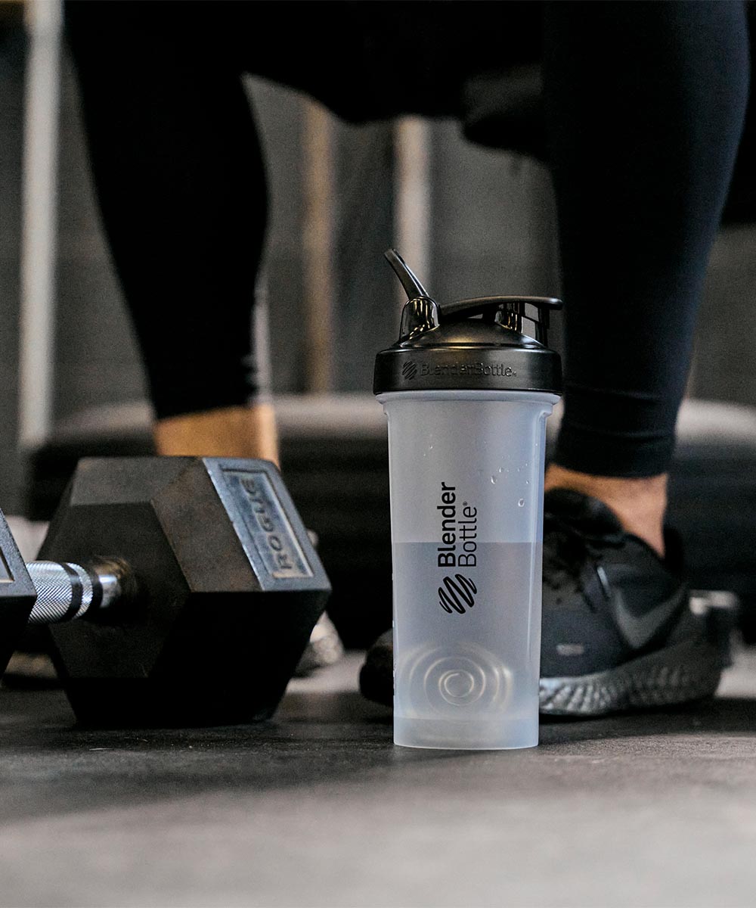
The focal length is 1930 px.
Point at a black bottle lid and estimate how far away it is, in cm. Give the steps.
Position in the image: (467, 343)
Opposite edges: (382, 350), (558, 354)
Size in the image = sqrt((558 - 382)^2 + (354 - 350)^2) = 176 px
Physical size ≈ 8.6 cm
Distance = focal length * physical size / size in the image = 1930 * 8.6 / 176 = 94.3 cm
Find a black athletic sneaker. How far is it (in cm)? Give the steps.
Position in the image: (605, 620)
Opposite edges: (373, 645), (705, 617)
Size in the image = sqrt((705 - 373)^2 + (645 - 617)^2) = 333 px
Physical size ≈ 19.6 cm
Distance = focal length * physical size / size in the image = 1930 * 19.6 / 333 = 113.6 cm
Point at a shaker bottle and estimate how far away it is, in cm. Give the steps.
Position in the image: (469, 514)
Opposite edges: (469, 300), (469, 747)
Size in the image = 747 - 300 = 447 px
Physical size ≈ 21.9 cm
Distance = focal length * physical size / size in the image = 1930 * 21.9 / 447 = 94.6 cm
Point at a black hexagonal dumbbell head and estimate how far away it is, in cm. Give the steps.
Position in the image: (187, 591)
Opposite edges: (176, 725), (195, 458)
Size in the image = sqrt((195 - 176)^2 + (725 - 458)^2) = 268 px
Physical size ≈ 14.6 cm
Distance = focal length * physical size / size in the image = 1930 * 14.6 / 268 = 105.1 cm
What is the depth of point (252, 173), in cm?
137.6
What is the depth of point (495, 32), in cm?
132.0
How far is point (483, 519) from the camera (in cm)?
94.8
